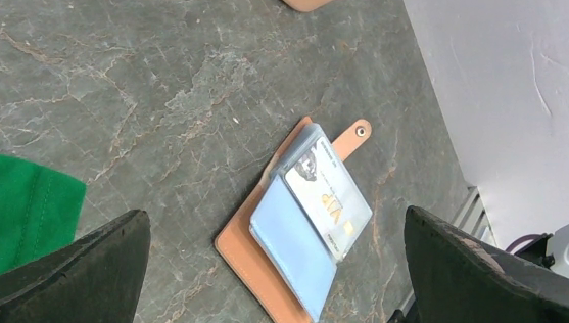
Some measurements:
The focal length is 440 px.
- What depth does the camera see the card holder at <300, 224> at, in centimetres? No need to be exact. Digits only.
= 32
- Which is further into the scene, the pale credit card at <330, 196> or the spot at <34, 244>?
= pale credit card at <330, 196>
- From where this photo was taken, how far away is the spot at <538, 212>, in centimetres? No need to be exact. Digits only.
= 70
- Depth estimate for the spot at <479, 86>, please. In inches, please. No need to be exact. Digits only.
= 27
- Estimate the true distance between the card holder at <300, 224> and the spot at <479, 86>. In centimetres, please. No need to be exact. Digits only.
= 50
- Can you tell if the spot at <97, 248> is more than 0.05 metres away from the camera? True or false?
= True.
